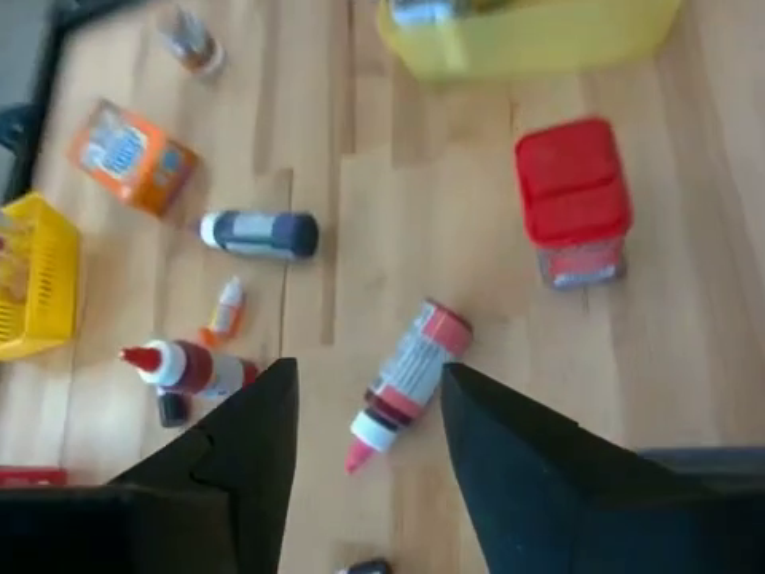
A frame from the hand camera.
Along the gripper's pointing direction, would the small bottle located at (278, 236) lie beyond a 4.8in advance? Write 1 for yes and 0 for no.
1
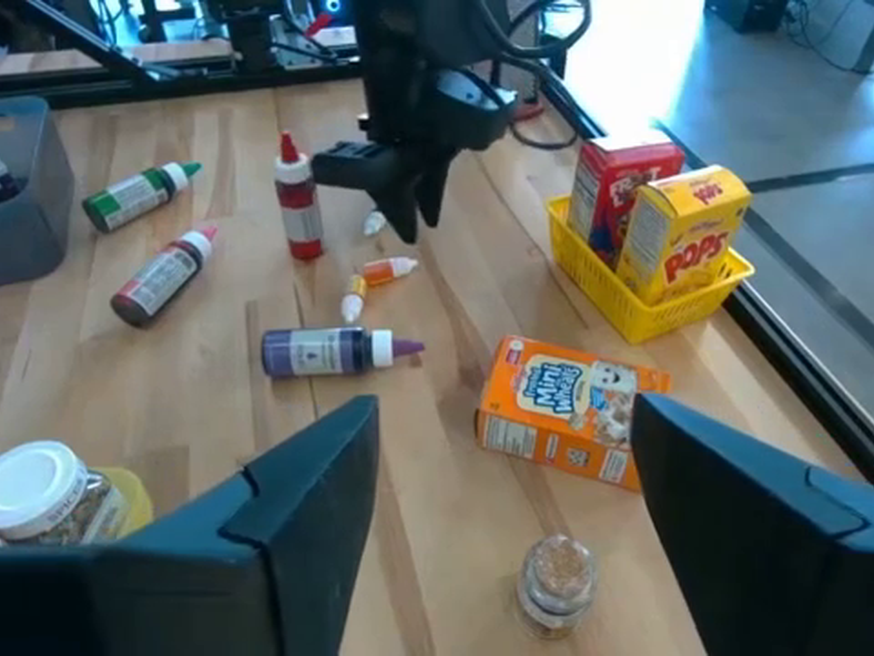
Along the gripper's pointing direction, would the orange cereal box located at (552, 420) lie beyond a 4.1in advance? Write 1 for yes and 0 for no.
1
